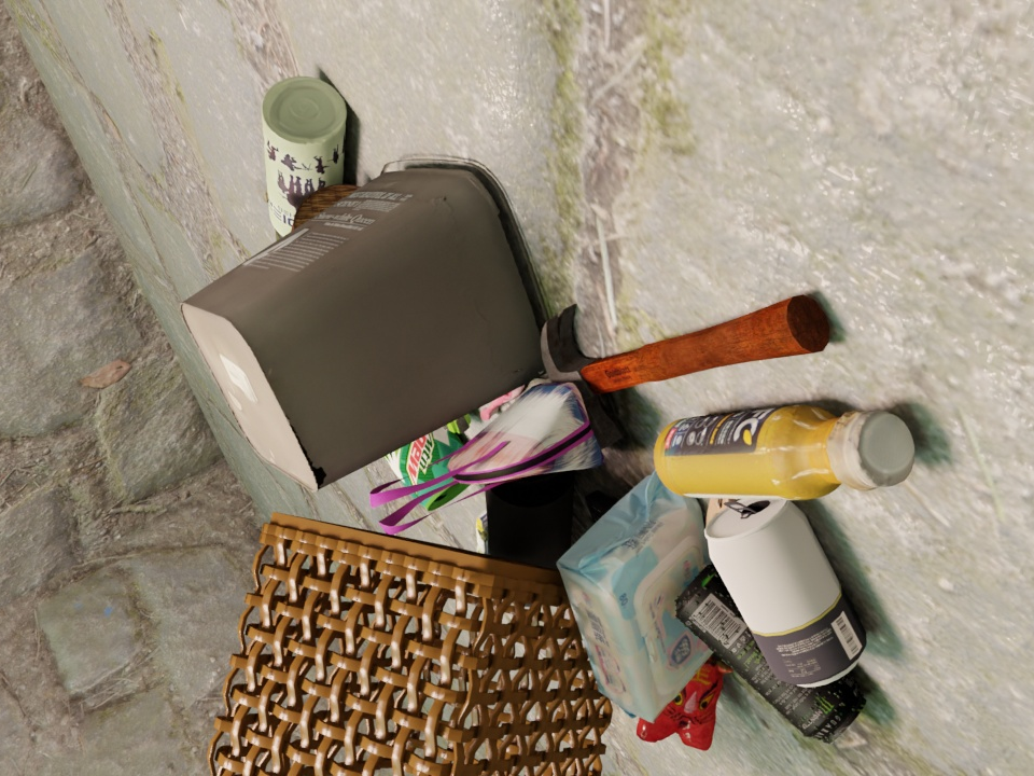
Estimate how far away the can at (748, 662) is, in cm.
69.3
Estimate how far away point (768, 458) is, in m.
0.547
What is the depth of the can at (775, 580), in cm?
63.0
